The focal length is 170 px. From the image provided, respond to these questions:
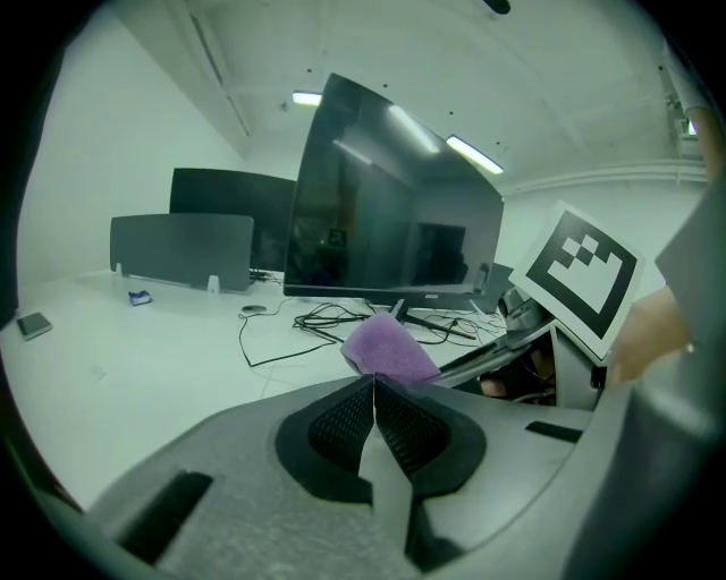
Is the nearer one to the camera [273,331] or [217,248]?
[273,331]

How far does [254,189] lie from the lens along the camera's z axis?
0.582 meters

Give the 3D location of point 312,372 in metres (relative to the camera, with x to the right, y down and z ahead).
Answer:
(-0.084, 0.122, 0.233)

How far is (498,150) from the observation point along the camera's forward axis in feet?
7.131

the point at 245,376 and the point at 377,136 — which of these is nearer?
the point at 245,376

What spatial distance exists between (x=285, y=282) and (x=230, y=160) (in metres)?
3.795

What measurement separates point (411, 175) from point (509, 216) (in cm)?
397.1

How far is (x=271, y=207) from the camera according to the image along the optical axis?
636 millimetres

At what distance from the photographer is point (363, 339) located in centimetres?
13.7

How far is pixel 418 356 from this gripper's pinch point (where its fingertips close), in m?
0.045

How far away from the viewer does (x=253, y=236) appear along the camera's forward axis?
64.8 cm

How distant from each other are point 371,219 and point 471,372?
9.75 inches

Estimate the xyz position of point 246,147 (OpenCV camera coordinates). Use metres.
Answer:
(-2.413, -2.811, 2.369)

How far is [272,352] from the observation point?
0.258m

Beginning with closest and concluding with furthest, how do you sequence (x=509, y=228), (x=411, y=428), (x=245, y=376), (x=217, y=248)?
(x=411, y=428), (x=245, y=376), (x=217, y=248), (x=509, y=228)

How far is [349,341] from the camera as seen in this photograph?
139mm

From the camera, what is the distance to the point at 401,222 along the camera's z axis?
0.293 meters

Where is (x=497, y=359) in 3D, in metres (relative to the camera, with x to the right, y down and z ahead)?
(0.072, 0.039, 0.079)

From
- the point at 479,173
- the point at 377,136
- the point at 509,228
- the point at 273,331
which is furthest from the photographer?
the point at 509,228

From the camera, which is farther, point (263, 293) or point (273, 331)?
point (263, 293)

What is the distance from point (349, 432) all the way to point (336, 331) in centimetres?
31.6

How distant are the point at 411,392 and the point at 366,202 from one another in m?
0.259

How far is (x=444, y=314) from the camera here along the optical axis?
63.4cm

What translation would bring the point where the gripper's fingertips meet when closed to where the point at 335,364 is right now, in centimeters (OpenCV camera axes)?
(-6.3, 6.7, 15.3)

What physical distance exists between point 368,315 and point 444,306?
0.355 meters

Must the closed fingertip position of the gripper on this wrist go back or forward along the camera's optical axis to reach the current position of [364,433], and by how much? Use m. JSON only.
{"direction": "back", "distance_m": 0.023}

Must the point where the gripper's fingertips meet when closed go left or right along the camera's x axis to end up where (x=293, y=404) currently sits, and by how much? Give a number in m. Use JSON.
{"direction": "left", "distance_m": 0.042}
